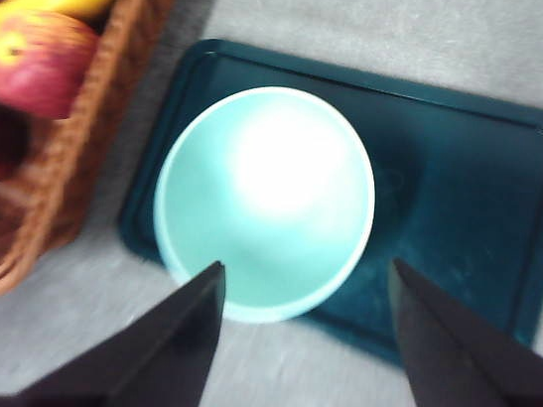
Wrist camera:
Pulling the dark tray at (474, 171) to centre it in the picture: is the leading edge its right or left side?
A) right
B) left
B
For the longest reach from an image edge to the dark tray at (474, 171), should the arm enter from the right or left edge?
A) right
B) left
B
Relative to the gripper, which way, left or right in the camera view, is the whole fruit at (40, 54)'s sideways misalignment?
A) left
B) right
A
